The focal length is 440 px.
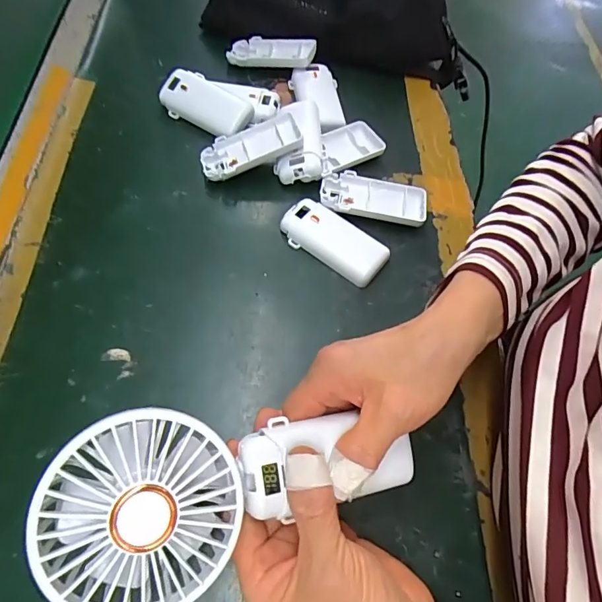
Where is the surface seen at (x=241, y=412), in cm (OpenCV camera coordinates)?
(-4.2, 7.8, 30.5)

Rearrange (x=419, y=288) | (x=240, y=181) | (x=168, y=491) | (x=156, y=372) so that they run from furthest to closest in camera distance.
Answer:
(x=240, y=181) → (x=419, y=288) → (x=156, y=372) → (x=168, y=491)

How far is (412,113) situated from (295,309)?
0.281 metres

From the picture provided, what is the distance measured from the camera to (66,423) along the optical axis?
0.955ft

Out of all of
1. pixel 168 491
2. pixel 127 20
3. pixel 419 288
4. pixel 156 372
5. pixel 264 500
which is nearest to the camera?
pixel 168 491

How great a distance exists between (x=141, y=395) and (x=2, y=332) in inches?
4.65

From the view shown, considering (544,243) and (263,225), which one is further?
(263,225)

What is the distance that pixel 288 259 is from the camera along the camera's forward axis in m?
0.373

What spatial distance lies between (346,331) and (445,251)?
0.403ft

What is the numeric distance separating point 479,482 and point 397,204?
24.0 cm

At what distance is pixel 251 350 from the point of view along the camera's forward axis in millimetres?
327

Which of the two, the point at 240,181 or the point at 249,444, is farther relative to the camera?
the point at 240,181

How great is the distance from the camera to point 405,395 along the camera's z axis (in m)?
0.213

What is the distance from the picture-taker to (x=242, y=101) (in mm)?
438

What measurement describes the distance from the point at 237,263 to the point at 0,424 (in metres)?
0.200

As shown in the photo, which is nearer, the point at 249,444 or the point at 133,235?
the point at 249,444

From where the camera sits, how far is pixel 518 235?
0.883 ft

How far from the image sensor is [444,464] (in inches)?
11.82

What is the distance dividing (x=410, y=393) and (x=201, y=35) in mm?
514

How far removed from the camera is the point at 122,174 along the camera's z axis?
0.405 metres

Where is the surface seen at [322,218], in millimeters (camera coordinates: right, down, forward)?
(19, -71, 379)

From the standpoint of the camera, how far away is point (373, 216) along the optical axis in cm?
38.5

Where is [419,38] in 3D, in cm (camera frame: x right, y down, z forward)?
(13.1, -29.1, 48.3)
